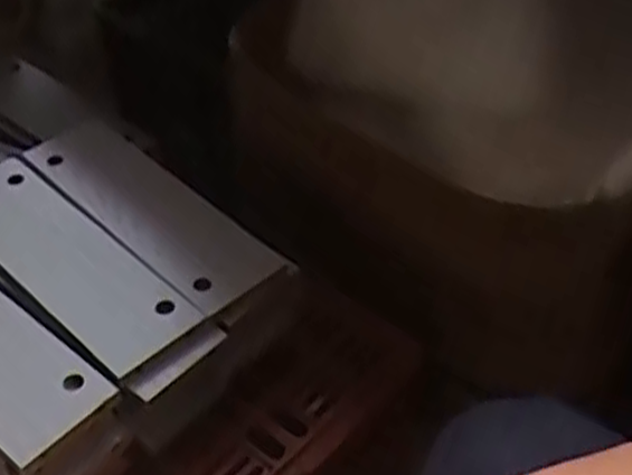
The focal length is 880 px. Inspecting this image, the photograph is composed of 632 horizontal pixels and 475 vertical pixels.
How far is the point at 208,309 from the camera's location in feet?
2.14

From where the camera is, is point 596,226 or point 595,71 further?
point 596,226

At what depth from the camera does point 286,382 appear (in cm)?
72.5

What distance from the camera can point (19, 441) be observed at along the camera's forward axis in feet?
1.85

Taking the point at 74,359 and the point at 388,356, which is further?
the point at 388,356

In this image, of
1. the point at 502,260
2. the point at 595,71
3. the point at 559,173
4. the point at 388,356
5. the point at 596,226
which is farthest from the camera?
the point at 388,356

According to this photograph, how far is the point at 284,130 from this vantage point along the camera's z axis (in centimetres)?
78.5

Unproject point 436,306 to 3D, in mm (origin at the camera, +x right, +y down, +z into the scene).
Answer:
(106, 60, 772)

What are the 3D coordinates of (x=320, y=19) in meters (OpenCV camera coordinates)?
(0.004, -0.208, 0.845)

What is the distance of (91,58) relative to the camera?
3.806 ft

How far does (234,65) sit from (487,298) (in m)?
0.31

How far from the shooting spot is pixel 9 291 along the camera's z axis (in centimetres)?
66.4

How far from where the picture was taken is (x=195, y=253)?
0.69m

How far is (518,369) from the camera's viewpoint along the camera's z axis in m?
0.79

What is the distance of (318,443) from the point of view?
715mm

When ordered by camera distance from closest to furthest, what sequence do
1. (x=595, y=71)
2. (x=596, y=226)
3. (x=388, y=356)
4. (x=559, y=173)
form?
(x=595, y=71) → (x=596, y=226) → (x=559, y=173) → (x=388, y=356)

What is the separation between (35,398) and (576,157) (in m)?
0.44

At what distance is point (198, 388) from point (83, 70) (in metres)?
0.71

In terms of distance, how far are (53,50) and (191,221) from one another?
0.74m

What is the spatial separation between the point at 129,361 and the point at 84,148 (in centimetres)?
23.2

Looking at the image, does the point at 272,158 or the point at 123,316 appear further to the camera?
the point at 272,158

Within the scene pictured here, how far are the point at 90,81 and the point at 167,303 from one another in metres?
0.65

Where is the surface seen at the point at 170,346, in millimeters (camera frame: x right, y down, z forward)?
(-105, 79, 635)
